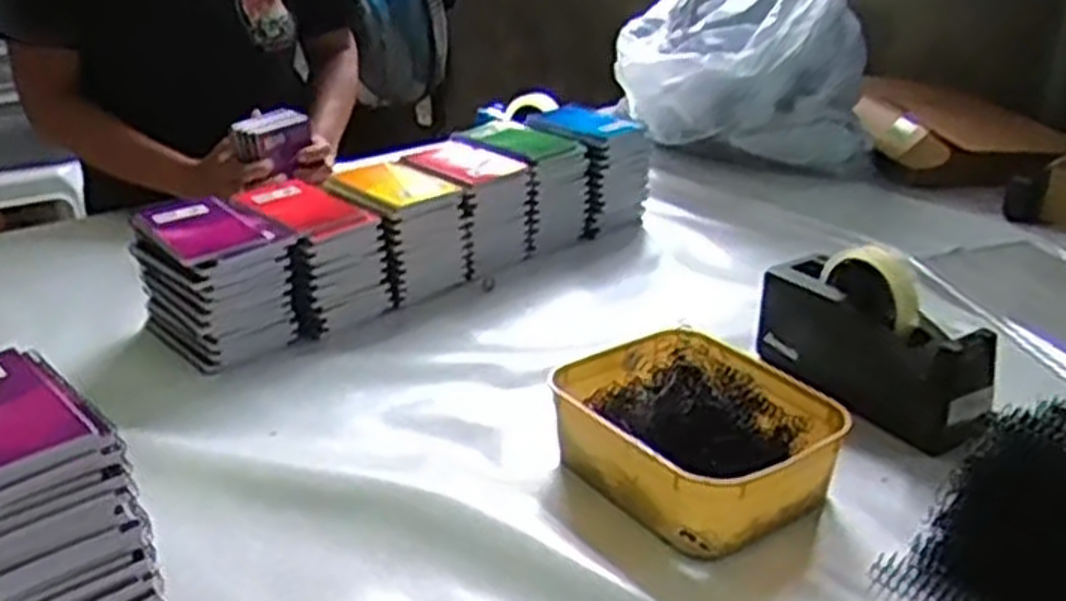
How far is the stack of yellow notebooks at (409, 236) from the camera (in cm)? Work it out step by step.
Edges: (377, 163), (451, 288)
Physical span ≈ 15.6 cm
Span in pixels = √((451 - 377)² + (288 - 163)²) = 145 px
Focal length ≈ 980 px
Depth = focal length × physical span / span in pixels = 980 × 15.6 / 145 = 105.4 cm
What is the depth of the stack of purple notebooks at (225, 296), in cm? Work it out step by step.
Edges: (215, 198), (215, 373)
Physical span ≈ 16.7 cm
Span in pixels = 373 - 198 = 175 px
Depth = focal length × physical span / span in pixels = 980 × 16.7 / 175 = 93.5 cm
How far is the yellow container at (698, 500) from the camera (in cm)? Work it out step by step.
Edges: (554, 370), (817, 506)
Physical span ≈ 22.3 cm
Span in pixels = √((817 - 554)² + (506 - 370)²) = 296 px
Depth = focal length × physical span / span in pixels = 980 × 22.3 / 296 = 73.8 cm
